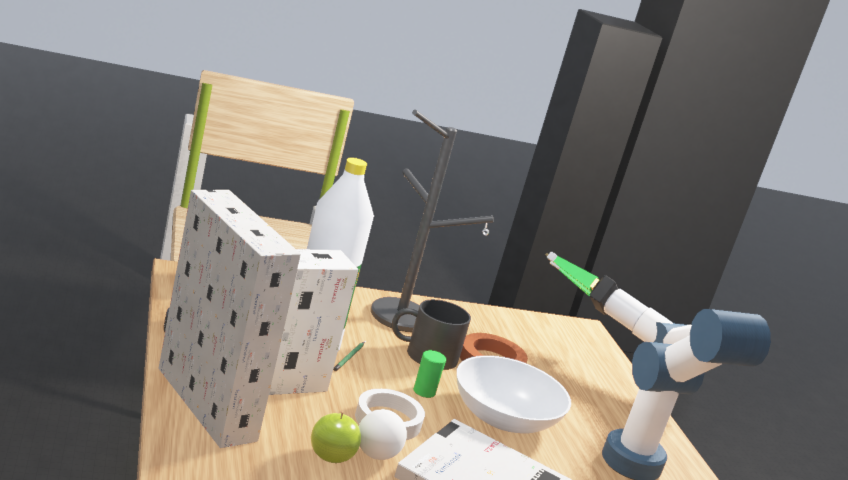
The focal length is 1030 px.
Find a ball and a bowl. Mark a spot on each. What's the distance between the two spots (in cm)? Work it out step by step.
Ball: at (382, 434), depth ~ 135.8 cm
Bowl: at (511, 394), depth ~ 163.8 cm
Difference in the image plane ~ 19.4 cm
Depth difference = 163.8 - 135.8 = 28.0 cm
Distance = sqrt(difference in the image plane**2 + depth difference**2) = sqrt(19.4**2 + 28.0**2) = 34.1 cm
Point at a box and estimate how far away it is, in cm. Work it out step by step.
Position in the image: (227, 315)
Edge pixels: (207, 431), (248, 207)
Size in the image = sqrt((248 - 207)**2 + (431 - 207)**2) = 228 px
Actual size ~ 29.7 cm
Distance from the camera = focal length * actual size / size in the image = 1030 * 29.7 / 228 = 134.2 cm
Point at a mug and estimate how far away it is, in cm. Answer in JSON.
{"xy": [435, 330], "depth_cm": 165.0}
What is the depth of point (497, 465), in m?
1.415
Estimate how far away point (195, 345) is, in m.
1.371
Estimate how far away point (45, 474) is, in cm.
240.2
